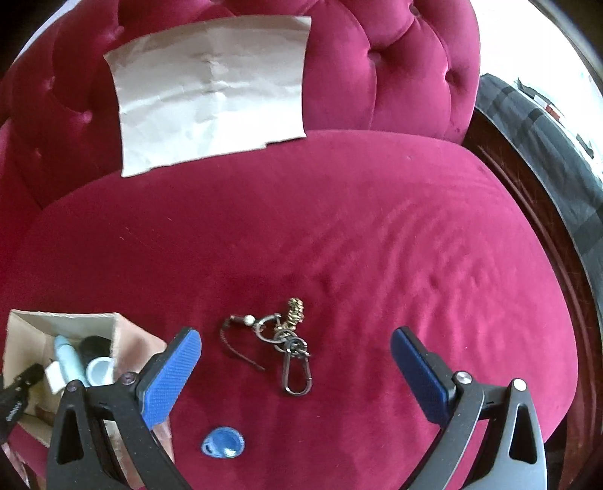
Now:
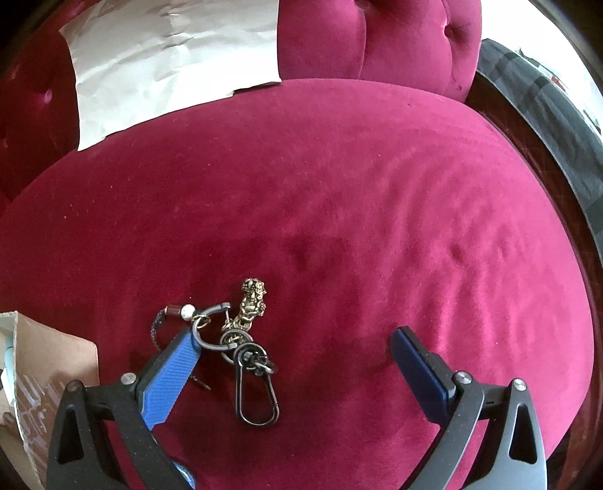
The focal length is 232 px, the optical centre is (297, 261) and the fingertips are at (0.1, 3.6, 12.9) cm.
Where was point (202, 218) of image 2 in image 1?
[252, 255]
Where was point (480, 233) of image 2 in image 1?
[456, 266]
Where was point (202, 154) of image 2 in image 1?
[247, 204]
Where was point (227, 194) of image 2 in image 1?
[270, 238]
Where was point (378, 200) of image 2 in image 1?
[379, 245]
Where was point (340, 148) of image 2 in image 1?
[353, 203]
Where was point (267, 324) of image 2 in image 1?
[304, 327]
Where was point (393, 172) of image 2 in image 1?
[391, 222]
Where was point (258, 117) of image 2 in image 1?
[289, 173]
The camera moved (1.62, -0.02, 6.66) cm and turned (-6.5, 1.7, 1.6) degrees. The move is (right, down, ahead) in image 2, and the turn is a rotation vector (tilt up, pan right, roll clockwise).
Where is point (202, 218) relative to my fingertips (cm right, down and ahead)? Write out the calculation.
Match in image 1: (252, 255)
Lens distortion: too large to triangulate
Estimated depth: about 13.9 cm
Right of the camera: about -6.1 cm
Down from the camera: about -2.8 cm
From the fingertips = (right, down, depth) - fingertips = (-6.1, -2.8, 13.9) - (0.1, 3.6, 12.9) = (-6.2, -6.4, 1.0) cm
Between the fingers? no
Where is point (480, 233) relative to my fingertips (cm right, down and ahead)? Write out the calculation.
Match in image 1: (456, 266)
Lens distortion: too large to triangulate
Estimated depth: about 14.3 cm
Right of the camera: about 14.7 cm
Down from the camera: about -2.3 cm
From the fingertips = (right, down, depth) - fingertips = (14.7, -2.3, 14.3) - (0.1, 3.6, 12.9) = (14.6, -5.9, 1.4) cm
Between the fingers? no
